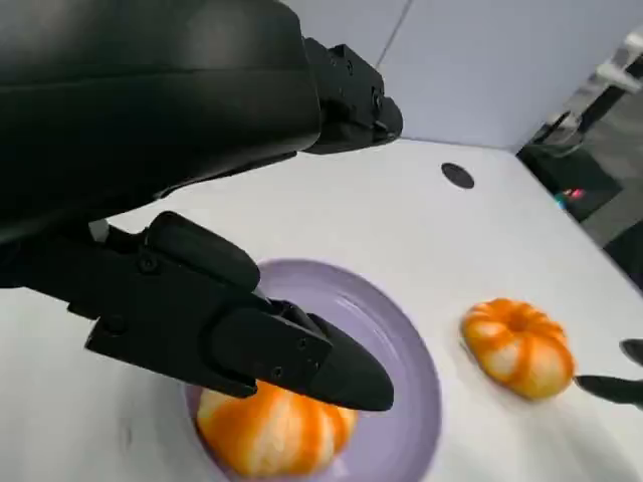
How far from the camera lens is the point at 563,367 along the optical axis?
0.332 metres

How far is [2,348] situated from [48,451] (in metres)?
0.076

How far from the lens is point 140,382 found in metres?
0.265

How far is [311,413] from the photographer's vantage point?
0.241 metres

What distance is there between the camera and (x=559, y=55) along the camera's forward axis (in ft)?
1.672

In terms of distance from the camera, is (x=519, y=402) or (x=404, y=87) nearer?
(x=519, y=402)

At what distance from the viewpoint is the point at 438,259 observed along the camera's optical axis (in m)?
0.435

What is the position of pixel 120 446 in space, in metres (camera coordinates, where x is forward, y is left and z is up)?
(0.239, 0.126, -0.125)

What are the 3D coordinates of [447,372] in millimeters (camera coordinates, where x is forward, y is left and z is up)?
(347, -106, -115)

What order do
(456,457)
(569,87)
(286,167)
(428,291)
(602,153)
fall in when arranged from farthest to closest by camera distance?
(602,153) → (569,87) → (286,167) → (428,291) → (456,457)

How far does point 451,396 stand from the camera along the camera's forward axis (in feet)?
1.094

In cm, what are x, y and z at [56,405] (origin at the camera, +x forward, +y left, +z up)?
(24.2, 16.7, -10.1)

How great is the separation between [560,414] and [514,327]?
8.9 centimetres

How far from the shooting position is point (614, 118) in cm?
200.6

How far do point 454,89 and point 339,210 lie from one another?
0.781 feet

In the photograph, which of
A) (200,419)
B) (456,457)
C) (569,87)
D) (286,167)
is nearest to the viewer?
(200,419)

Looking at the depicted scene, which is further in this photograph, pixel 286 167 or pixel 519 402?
pixel 286 167

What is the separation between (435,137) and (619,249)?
17.04 inches

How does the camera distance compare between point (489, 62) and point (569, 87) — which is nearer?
point (489, 62)

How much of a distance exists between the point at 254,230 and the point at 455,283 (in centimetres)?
21.6

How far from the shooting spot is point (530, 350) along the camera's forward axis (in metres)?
0.332

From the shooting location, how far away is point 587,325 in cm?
44.3

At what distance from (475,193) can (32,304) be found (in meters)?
0.504
